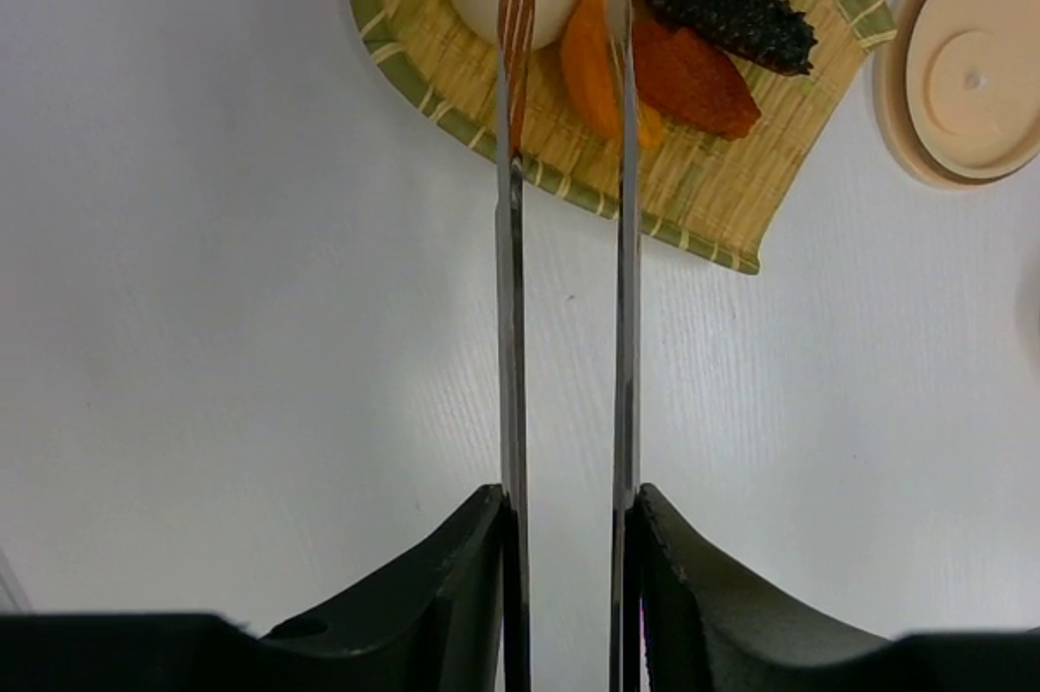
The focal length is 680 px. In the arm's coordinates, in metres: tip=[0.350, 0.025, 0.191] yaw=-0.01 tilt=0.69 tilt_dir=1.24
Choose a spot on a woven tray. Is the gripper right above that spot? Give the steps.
Woven tray: pixel (727, 191)
Going straight down, the gripper lands at: (476, 375)
Error right in the image: about 0.112 m
Error up in the image: about 0.082 m
Image right, in the arm's axes = (cos(yaw), sin(yaw)) = (cos(-0.01), sin(-0.01)) = (1.000, -0.010)
Image up, in the arm's axes = (-sin(yaw), cos(yaw)) = (0.010, 1.000)
Move = error right * image right + error up * image up = 0.112 * (1.000, -0.010) + 0.082 * (0.010, 1.000) = (0.113, 0.081) m
Target = tip + move = (0.350, 0.025) + (0.113, 0.081) = (0.463, 0.106) m
Distance to move = sqrt(0.113^2 + 0.081^2) = 0.139 m
Lined up (within 0.02 m)? 0.139 >= 0.02, so no
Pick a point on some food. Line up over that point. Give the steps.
Food: pixel (684, 76)
Going straight down, the gripper lands at: (476, 375)
Error right in the image: about 0.085 m
Error up in the image: about 0.126 m
Image right, in the arm's axes = (cos(yaw), sin(yaw)) = (cos(-0.01), sin(-0.01)) = (1.000, -0.010)
Image up, in the arm's axes = (-sin(yaw), cos(yaw)) = (0.010, 1.000)
Move = error right * image right + error up * image up = 0.085 * (1.000, -0.010) + 0.126 * (0.010, 1.000) = (0.086, 0.125) m
Target = tip + move = (0.350, 0.025) + (0.086, 0.125) = (0.436, 0.150) m
Distance to move = sqrt(0.086^2 + 0.125^2) = 0.152 m
Lined up already (within 0.02 m)? 0.152 >= 0.02, so no
